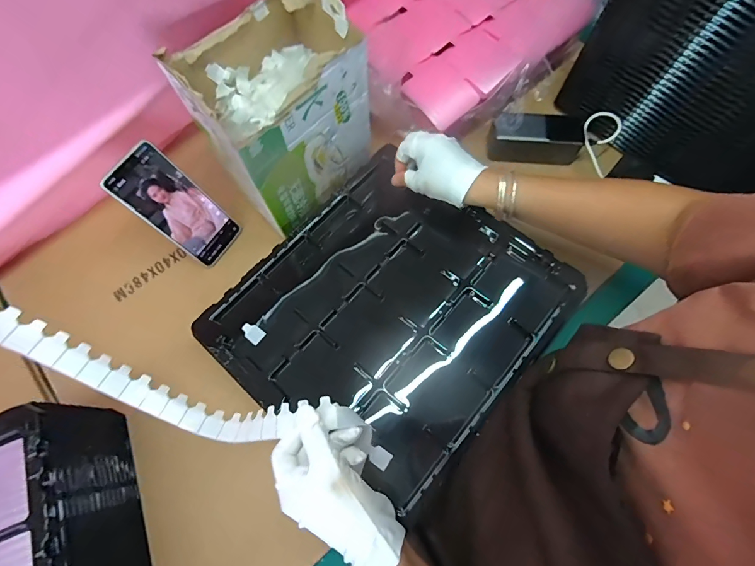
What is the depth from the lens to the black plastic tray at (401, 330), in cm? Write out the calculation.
Edges: (551, 252), (363, 478)
True size across the view ≈ 37.1 cm
Size in the image = √((551 - 363)² + (478 - 252)²) = 294 px
Focal length ≈ 380 px
Distance from the camera = focal length × true size / size in the image = 380 × 37.1 / 294 = 48.0 cm
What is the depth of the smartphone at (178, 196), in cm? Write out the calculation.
Edges: (121, 161), (224, 253)
True size across the view ≈ 18.4 cm
Size in the image = √((224 - 121)² + (253 - 161)²) = 138 px
Distance from the camera = focal length × true size / size in the image = 380 × 18.4 / 138 = 50.7 cm
